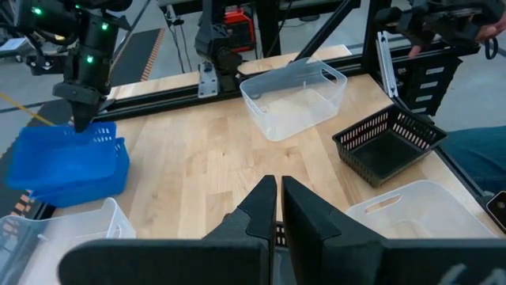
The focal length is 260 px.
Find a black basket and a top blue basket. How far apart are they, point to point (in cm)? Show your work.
Black basket: at (382, 145), depth ≈ 47.9 cm
Top blue basket: at (62, 157), depth ≈ 51.1 cm
Offset across the image ≈ 62.8 cm
Depth offset = 51.1 - 47.9 = 3.2 cm
Distance = √(offset across the image² + depth offset²) = √(62.8² + 3.2²) = 62.9 cm
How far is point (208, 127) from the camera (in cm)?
59.1
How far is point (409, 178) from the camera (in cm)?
42.4
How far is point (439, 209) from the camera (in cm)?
34.4
